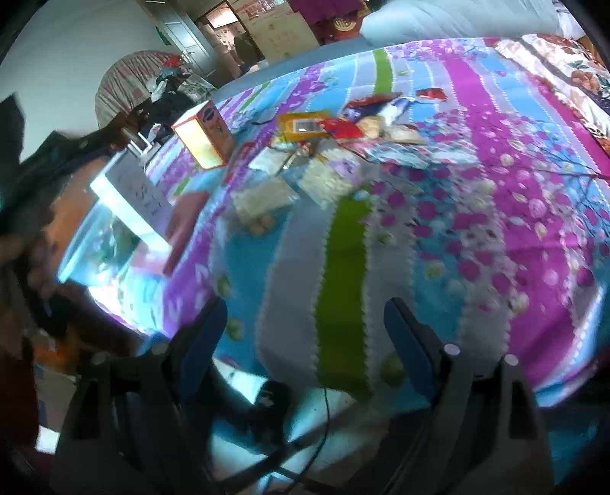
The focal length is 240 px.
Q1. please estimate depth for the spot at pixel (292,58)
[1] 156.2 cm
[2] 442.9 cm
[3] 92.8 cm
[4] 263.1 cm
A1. 3

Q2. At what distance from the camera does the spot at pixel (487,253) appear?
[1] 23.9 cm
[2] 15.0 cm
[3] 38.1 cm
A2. 2

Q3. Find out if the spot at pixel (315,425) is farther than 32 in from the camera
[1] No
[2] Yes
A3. 1

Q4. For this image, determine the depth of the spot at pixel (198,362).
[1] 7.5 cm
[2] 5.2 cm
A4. 1

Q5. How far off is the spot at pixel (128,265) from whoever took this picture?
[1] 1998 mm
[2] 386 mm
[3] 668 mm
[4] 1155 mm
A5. 2

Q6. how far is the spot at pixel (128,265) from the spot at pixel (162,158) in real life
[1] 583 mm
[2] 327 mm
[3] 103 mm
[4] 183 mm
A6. 1

